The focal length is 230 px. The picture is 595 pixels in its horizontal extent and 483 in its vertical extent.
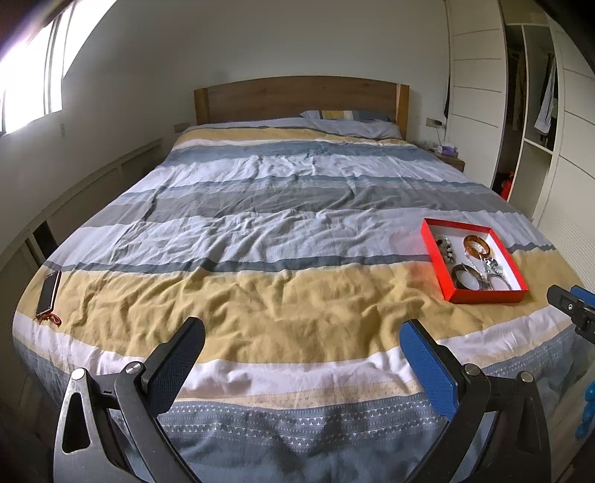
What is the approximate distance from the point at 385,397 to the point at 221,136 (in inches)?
63.12

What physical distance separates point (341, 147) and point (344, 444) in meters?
1.282

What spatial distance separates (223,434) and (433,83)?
8.359 feet

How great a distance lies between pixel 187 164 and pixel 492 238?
1253 mm

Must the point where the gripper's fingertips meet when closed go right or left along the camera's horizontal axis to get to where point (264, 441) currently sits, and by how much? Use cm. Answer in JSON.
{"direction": "left", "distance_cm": 3.6}

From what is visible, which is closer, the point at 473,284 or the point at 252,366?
the point at 252,366

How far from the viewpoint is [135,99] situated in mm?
1182

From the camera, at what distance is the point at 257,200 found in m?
0.598

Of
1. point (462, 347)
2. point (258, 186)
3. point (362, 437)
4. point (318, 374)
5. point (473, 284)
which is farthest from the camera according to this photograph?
point (258, 186)

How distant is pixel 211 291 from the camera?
0.336 m

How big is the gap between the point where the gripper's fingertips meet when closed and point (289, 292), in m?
0.214

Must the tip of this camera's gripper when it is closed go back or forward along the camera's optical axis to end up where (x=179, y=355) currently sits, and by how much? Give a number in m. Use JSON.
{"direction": "back", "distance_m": 0.053}

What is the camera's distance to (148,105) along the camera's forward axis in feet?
4.565

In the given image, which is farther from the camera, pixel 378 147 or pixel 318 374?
pixel 378 147

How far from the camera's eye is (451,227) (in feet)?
1.460

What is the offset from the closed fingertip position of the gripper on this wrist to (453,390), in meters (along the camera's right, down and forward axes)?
(0.051, 0.011, -0.077)

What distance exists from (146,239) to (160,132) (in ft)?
6.376

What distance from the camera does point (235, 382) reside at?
0.221 meters

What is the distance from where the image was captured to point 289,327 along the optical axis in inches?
10.82

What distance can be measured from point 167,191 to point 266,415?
77.3cm

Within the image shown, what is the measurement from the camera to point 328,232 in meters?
0.472

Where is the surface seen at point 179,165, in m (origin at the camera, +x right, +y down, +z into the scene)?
(-0.625, -0.442, 0.984)

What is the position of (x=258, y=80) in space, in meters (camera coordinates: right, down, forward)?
(-0.360, -1.417, 1.465)

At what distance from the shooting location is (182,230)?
1.590ft

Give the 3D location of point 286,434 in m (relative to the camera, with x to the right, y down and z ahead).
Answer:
(-0.016, 0.178, 0.173)

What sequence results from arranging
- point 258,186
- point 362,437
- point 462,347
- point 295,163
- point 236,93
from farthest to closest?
point 236,93 > point 295,163 > point 258,186 > point 462,347 > point 362,437

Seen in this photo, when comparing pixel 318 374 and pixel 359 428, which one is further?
pixel 318 374
